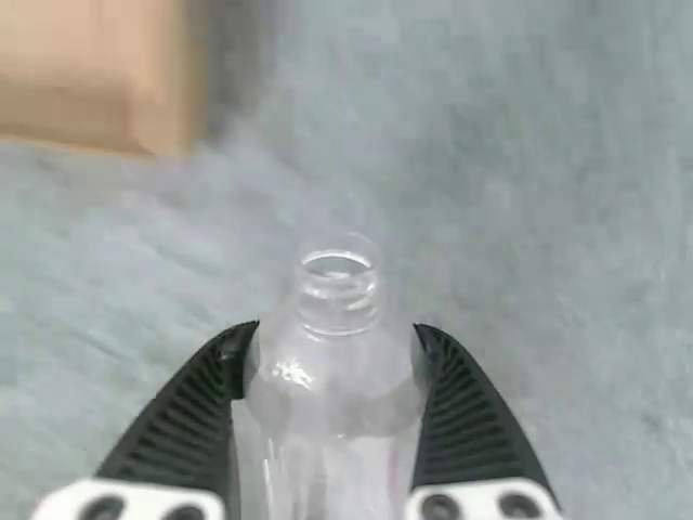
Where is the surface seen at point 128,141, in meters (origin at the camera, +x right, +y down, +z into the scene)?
(-0.088, -0.046, 0.189)

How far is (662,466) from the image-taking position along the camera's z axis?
0.247 m

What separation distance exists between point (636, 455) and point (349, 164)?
0.666 feet

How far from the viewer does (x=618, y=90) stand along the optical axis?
0.636 ft

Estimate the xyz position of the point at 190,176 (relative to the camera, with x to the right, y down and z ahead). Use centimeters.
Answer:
(-6.6, -3.4, 19.4)

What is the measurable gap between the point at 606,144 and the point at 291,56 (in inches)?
5.15

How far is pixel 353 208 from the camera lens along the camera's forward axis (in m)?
0.201

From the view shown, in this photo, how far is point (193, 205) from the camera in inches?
7.76

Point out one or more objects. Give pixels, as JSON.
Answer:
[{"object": "uncapped bottle", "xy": [337, 284]}]

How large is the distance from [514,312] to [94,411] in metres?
0.193

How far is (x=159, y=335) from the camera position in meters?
0.211

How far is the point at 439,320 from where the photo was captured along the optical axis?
21.8cm

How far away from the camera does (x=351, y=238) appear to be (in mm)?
204

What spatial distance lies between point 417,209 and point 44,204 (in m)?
0.149

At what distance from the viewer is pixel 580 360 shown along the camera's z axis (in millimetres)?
228
